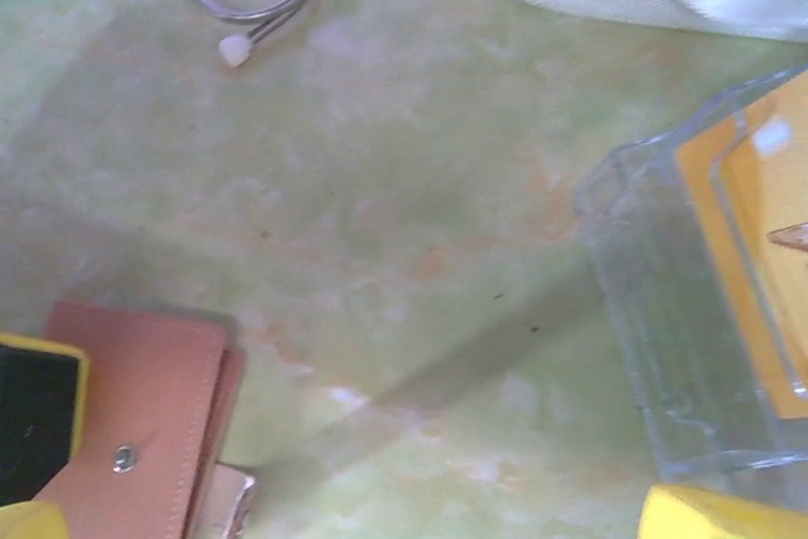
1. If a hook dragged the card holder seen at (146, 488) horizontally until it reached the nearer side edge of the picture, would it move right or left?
left
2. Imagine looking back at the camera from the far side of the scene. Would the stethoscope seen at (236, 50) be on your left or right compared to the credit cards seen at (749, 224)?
right
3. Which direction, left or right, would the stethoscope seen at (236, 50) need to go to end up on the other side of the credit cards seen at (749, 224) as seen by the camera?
right
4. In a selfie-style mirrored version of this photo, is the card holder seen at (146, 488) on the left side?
no
